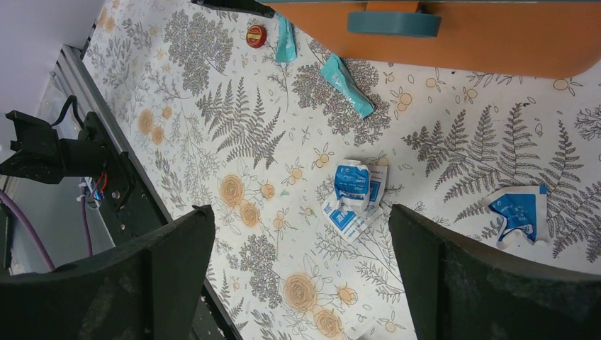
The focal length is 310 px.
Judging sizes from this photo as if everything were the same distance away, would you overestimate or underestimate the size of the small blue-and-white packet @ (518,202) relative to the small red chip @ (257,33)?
Overestimate
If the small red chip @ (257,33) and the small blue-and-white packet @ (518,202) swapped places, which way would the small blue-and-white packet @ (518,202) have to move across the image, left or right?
Left
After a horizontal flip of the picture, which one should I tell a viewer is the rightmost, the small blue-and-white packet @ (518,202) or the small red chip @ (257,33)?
The small red chip
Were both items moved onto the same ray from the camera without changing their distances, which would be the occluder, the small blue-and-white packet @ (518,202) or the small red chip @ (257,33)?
The small blue-and-white packet
